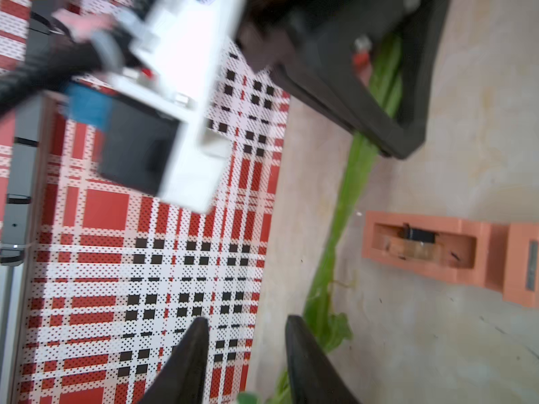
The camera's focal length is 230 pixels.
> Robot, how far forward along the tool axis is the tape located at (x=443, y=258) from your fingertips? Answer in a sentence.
The axial distance from the jaws to the tape located at (x=443, y=258) is 7.1cm.
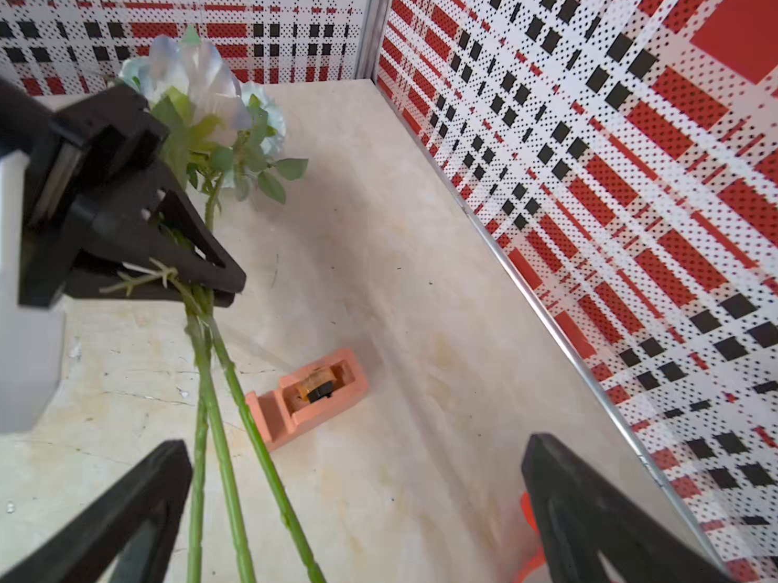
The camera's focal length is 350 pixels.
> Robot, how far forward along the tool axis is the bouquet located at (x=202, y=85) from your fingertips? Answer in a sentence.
The axial distance from the jaws to the bouquet located at (x=202, y=85) is 19.8cm.
